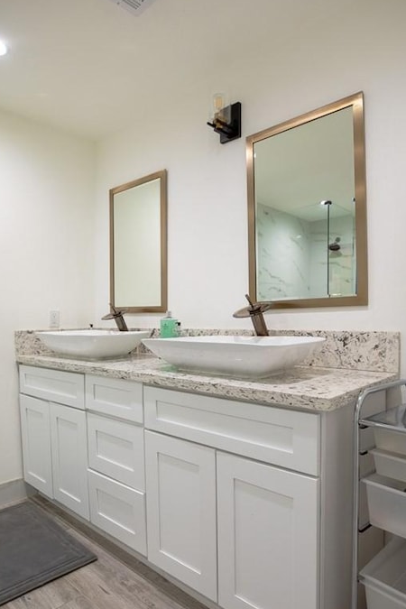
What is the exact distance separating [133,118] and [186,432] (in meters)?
2.01

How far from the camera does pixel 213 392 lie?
1228 mm

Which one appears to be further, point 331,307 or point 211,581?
point 331,307

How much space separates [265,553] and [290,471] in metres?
0.29

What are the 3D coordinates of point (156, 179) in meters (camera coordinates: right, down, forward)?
(-0.28, -0.72, 2.33)

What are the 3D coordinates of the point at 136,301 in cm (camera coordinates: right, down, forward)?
(-42, -1, 244)

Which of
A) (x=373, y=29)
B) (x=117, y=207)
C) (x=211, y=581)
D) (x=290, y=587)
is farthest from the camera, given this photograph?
(x=117, y=207)

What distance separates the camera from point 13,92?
7.17 ft

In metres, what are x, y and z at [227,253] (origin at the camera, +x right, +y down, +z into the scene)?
(0.12, -0.24, 1.95)

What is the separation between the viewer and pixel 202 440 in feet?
4.16

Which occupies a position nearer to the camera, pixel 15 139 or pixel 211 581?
pixel 211 581

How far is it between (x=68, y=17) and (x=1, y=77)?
2.03 feet

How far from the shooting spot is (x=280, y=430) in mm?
1088

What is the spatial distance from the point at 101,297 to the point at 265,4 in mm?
1857

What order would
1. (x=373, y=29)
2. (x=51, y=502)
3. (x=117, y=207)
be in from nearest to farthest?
(x=373, y=29) → (x=51, y=502) → (x=117, y=207)

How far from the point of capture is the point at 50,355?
7.29 ft

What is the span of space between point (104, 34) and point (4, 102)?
0.88 m

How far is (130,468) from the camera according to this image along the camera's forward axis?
1537mm

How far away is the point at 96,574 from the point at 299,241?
5.51 ft

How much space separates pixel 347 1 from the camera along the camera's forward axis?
158 centimetres

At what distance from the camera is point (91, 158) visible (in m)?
2.81

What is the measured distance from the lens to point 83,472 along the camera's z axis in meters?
1.78

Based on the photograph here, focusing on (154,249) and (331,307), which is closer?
(331,307)
